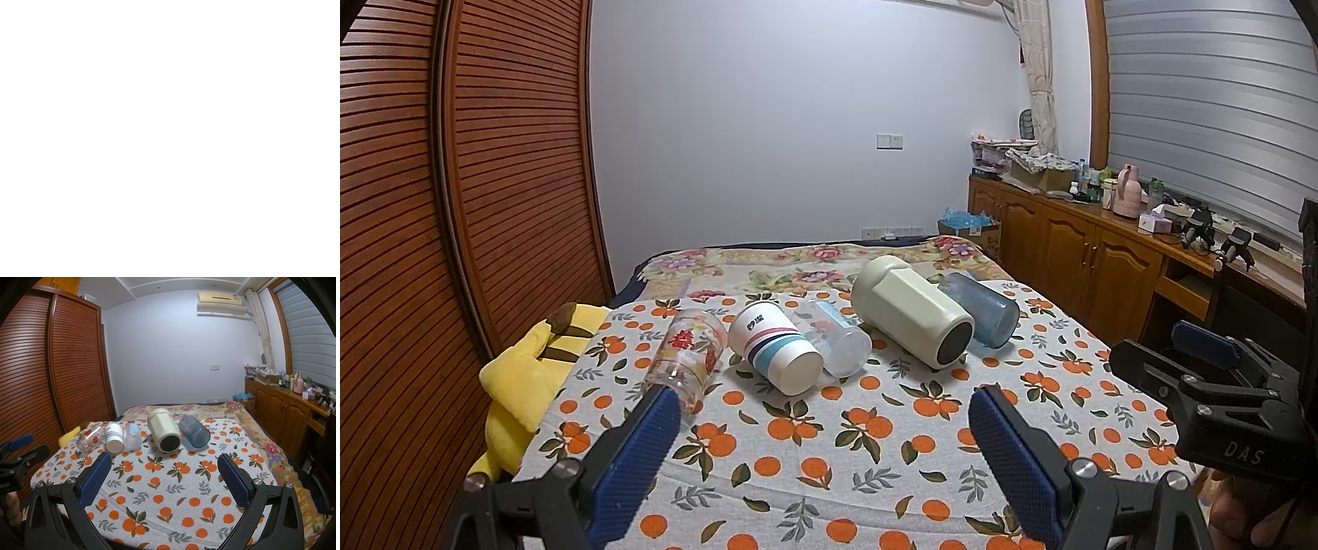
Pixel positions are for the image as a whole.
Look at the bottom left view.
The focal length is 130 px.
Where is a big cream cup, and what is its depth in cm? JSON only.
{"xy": [165, 433], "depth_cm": 32.2}
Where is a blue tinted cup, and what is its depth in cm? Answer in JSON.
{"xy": [194, 431], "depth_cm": 34.2}
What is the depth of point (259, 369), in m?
1.387
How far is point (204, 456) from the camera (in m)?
0.321
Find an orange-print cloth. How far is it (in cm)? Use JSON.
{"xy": [168, 487], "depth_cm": 24.1}
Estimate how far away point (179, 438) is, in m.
0.334
